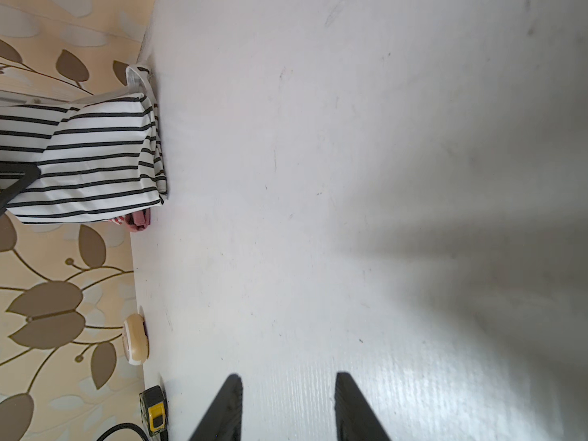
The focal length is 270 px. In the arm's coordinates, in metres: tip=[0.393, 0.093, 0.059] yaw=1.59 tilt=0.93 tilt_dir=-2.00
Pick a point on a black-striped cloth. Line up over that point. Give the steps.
Black-striped cloth: at (91, 146)
Spot straight below the gripper: (370, 344)
Offset right in the picture ≈ -0.409 m
Offset up in the picture ≈ 0.139 m
Picture right, in the arm's axes = (cos(yaw), sin(yaw)) = (cos(1.59), sin(1.59)) = (-0.019, 1.000)
Picture up, in the arm's axes = (-sin(yaw), cos(yaw)) = (-1.000, -0.019)
Move = offset right · picture right + offset up · picture up = -0.409 · (-0.019, 1.000) + 0.139 · (-1.000, -0.019) = (-0.131, -0.412) m
Goal = tip + move = (0.393, 0.093) + (-0.131, -0.412) = (0.262, -0.319) m
Length of the move = √((-0.131)² + (-0.412)²) = 0.432 m
Lined up before moving (within 0.02 m)? 0.432 ≥ 0.02, so no
